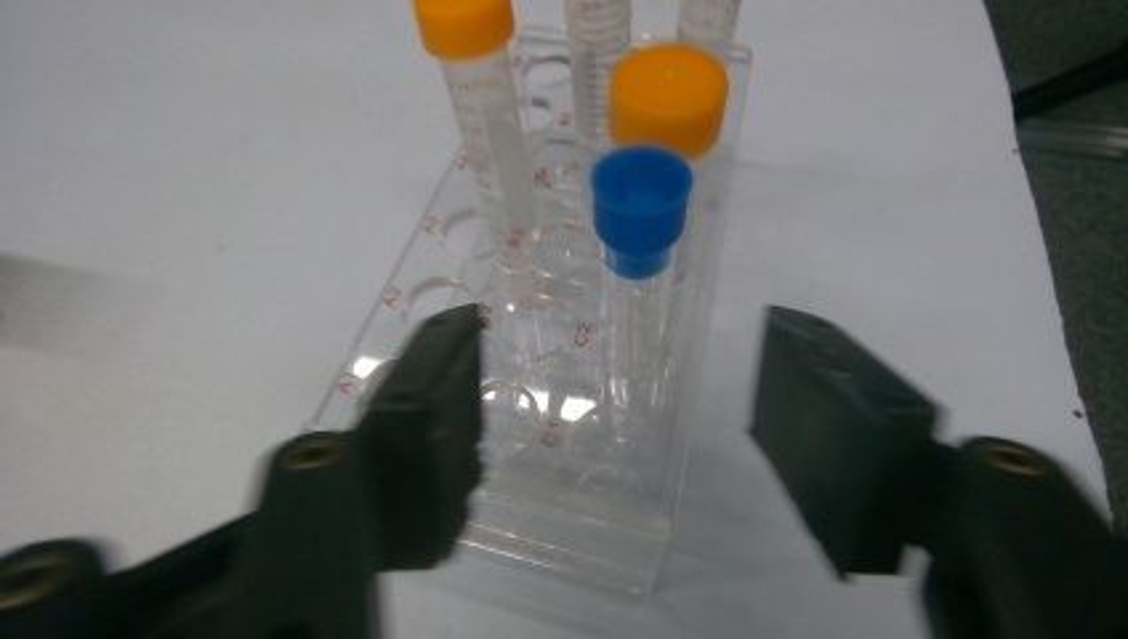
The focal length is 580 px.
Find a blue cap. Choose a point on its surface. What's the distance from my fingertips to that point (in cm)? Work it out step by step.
Where the fingertips would meet: at (608, 352), depth ≈ 11.2 cm
Blue cap: at (639, 177), depth ≈ 9.3 cm
Forward = object depth - fingertip depth = 9.3 - 11.2 = -1.9 cm
Right of the fingertips ≈ 0.4 cm
Down from the fingertips ≈ -2.9 cm
Total distance = √(forward² + right² + down²) = √((-1.9)² + 0.4² + (-2.9)²) = 3.5 cm
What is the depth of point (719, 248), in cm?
23.2
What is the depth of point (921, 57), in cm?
29.0
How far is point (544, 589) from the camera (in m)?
0.168
